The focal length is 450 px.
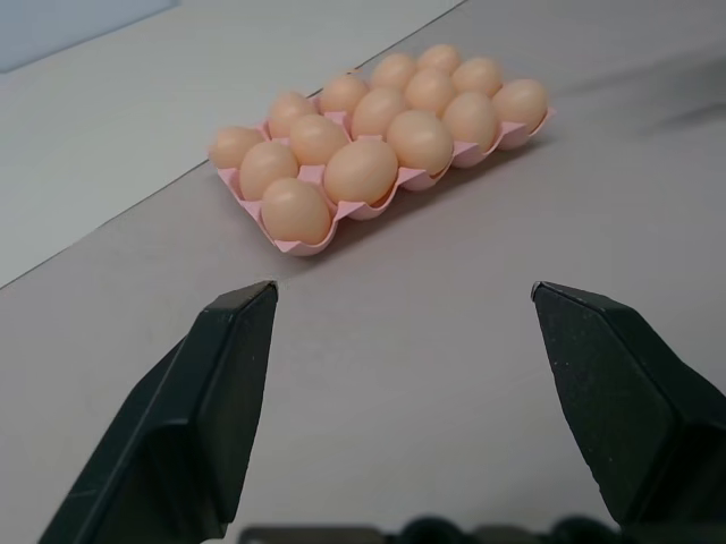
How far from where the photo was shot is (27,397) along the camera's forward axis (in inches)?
8.83

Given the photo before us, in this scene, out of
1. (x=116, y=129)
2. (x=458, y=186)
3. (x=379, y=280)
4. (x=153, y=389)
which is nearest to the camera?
(x=153, y=389)

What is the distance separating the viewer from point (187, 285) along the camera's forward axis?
0.266 meters

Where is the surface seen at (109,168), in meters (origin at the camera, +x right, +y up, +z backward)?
(-0.208, 0.087, -0.361)

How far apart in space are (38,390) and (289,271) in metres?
0.144

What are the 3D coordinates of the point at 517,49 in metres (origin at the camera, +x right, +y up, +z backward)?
(0.154, 0.226, -0.443)

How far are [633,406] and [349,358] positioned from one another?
0.529ft

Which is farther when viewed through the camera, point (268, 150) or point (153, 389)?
point (268, 150)

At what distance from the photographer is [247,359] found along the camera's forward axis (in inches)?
3.05

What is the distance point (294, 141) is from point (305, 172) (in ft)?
0.082

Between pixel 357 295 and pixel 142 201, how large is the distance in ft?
0.624

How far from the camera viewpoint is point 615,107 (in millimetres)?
351

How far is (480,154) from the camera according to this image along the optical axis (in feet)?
0.976

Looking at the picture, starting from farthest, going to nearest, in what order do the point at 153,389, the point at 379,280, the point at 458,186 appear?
the point at 458,186 > the point at 379,280 > the point at 153,389

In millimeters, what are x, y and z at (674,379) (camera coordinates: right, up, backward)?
(45, -15, -64)

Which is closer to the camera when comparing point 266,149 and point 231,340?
point 231,340

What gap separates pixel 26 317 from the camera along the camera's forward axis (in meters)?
0.262

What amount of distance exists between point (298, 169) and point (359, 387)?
149mm

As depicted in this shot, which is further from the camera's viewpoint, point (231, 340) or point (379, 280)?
point (379, 280)

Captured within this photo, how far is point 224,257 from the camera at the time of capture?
279mm

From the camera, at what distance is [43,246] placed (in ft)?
0.995

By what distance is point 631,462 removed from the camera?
68 mm

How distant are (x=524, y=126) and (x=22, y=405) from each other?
13.29 inches
